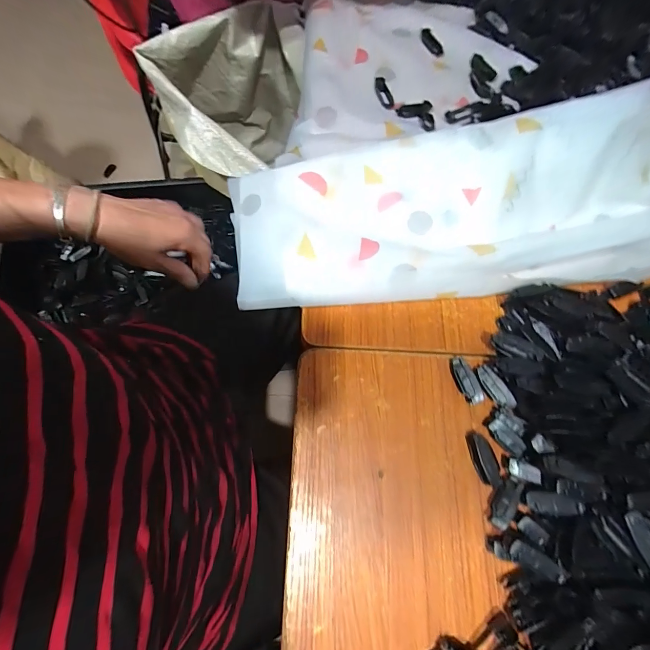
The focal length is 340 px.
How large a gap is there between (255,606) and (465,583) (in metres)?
0.24

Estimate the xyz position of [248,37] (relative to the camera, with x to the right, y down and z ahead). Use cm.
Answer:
(-14.3, -53.5, 62.7)

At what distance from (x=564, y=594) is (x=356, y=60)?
0.68m

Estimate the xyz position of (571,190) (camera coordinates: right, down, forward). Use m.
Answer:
(0.299, -0.163, 0.409)

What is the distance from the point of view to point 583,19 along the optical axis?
533mm

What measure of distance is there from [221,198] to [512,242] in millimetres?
648

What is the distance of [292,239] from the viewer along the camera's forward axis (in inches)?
14.80

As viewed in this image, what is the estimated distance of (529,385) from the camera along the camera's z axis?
33.0 cm

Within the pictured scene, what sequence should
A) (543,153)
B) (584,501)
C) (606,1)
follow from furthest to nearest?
(606,1), (543,153), (584,501)

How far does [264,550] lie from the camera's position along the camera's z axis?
426mm

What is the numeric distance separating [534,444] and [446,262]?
0.641ft

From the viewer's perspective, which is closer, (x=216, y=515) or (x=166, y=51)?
(x=216, y=515)

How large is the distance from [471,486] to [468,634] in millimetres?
116

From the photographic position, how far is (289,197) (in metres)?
0.39

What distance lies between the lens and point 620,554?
28.2cm

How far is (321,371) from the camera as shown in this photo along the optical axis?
1.160 feet

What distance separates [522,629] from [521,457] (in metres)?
0.14

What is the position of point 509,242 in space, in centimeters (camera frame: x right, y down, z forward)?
(20.3, -9.1, 37.1)

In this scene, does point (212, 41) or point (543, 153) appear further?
point (212, 41)

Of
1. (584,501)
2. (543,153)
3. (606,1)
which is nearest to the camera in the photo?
(584,501)

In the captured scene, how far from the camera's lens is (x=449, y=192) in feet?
1.32

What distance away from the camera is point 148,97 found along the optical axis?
0.82m
